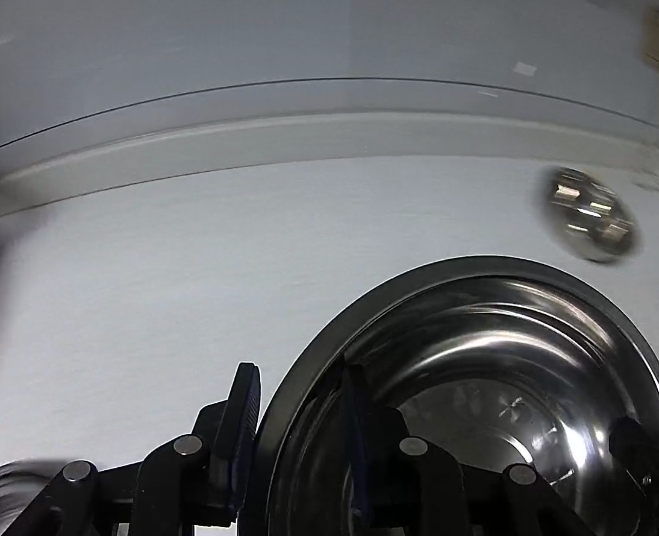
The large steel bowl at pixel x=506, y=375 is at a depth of 15 centimeters.
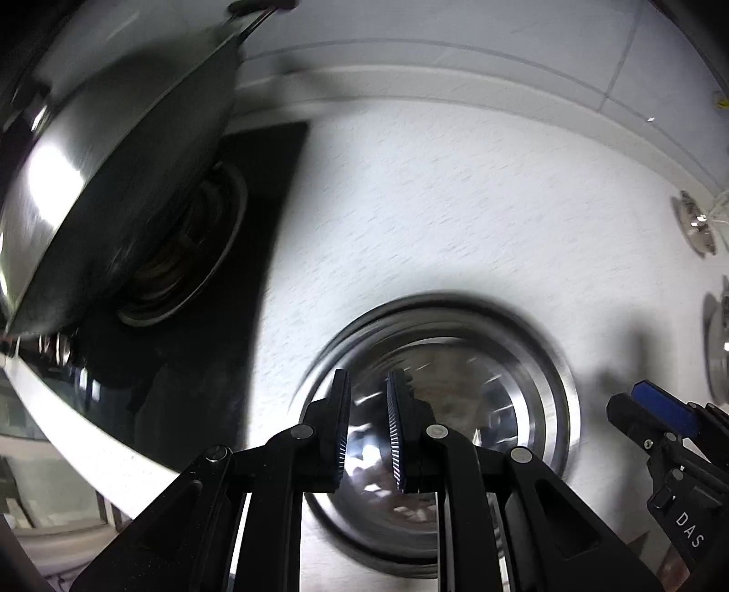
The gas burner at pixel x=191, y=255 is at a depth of 22 centimeters.
